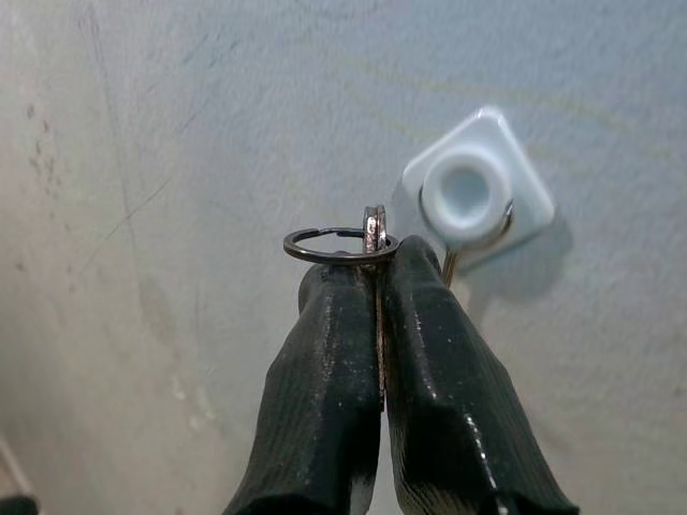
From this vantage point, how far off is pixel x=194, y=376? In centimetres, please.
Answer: About 31.8 centimetres
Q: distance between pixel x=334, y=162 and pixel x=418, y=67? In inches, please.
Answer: About 2.0 inches
